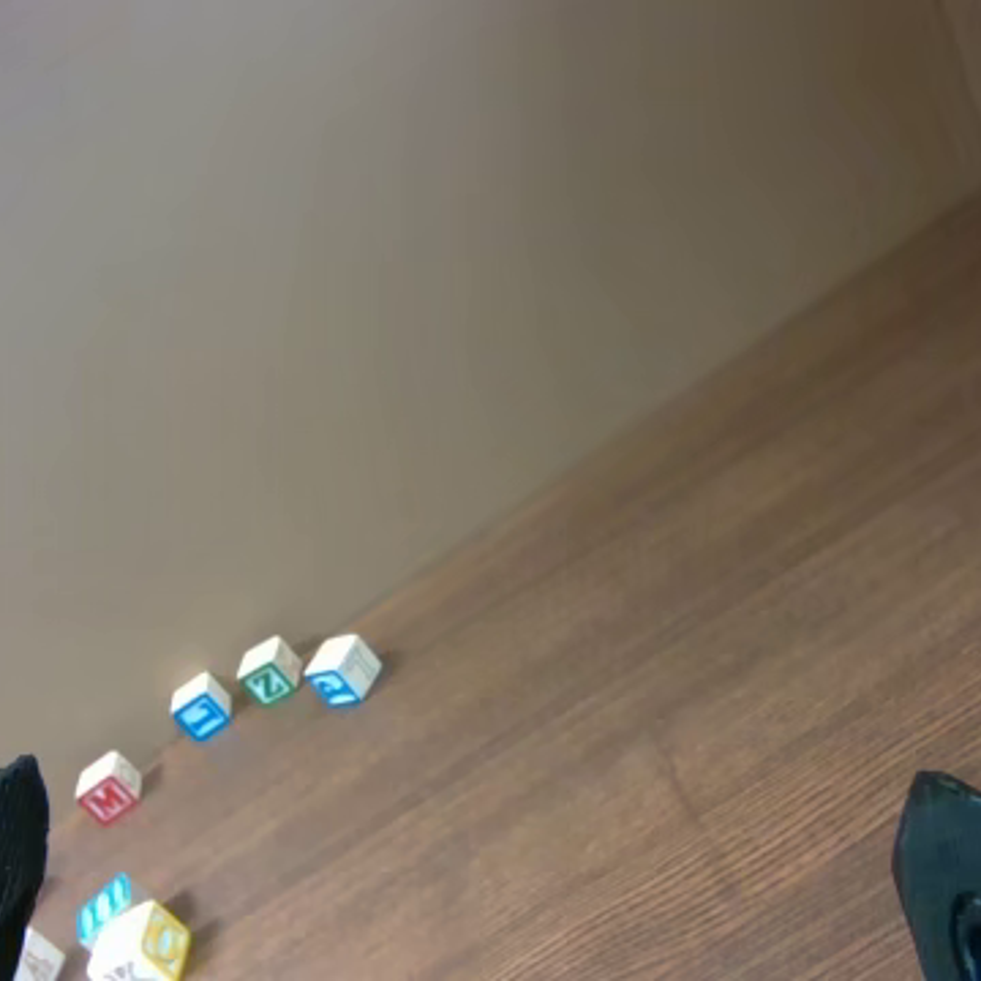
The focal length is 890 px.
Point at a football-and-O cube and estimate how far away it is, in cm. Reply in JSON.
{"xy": [143, 941], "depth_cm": 41.2}
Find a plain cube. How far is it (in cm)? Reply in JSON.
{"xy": [271, 668], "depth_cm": 60.0}
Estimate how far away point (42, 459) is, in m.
0.58
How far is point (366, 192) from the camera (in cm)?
57.8
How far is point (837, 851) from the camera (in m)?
0.28
